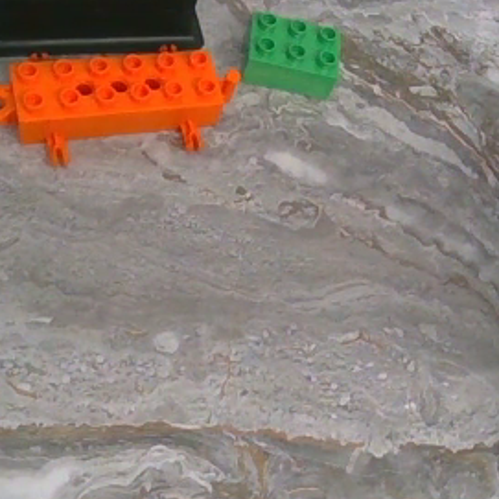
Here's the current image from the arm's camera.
Q: Hey, how wide's the green brick @ [293, 50] (meters)? Just the number.
A: 0.048
Q: Straight-line distance, the green brick @ [293, 50] to the orange brick @ [113, 96] (meters)? Just the number.
A: 0.099
Q: Estimate how far from the lens the green brick @ [293, 50] is. (Unit: meters) Just the number.
A: 0.369
Q: depth from camera for the orange brick @ [113, 96]
(Unit: meters) Just the number.
A: 0.333
